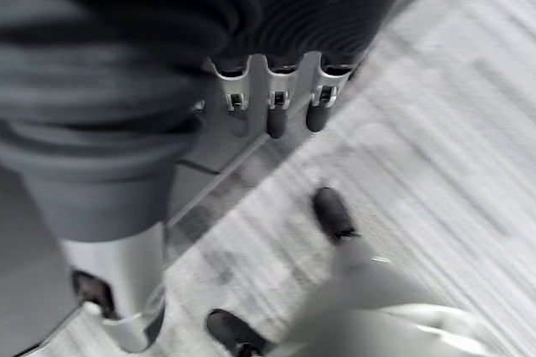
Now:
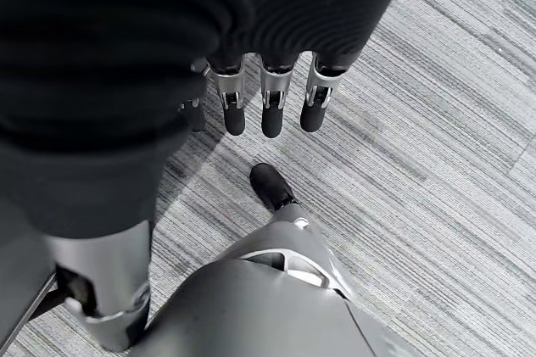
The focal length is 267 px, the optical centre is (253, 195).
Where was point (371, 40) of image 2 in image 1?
[465, 79]
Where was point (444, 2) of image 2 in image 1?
out of view
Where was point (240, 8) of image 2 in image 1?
on the gripper
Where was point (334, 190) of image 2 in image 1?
[402, 229]
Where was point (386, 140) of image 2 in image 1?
[468, 185]
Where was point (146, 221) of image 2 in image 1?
on the gripper
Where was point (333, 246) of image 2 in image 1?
hidden
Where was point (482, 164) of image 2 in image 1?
out of view
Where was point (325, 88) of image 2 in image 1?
on the gripper
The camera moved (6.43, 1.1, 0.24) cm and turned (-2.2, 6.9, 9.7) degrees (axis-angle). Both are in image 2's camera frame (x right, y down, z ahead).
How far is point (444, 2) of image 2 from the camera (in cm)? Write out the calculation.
In image 1: out of view, so can't triangulate
Depth by eye ≈ 56.4 cm
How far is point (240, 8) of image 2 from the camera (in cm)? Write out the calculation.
In image 1: it moves with the camera, so can't triangulate
Depth by eye ≈ 6.3 cm
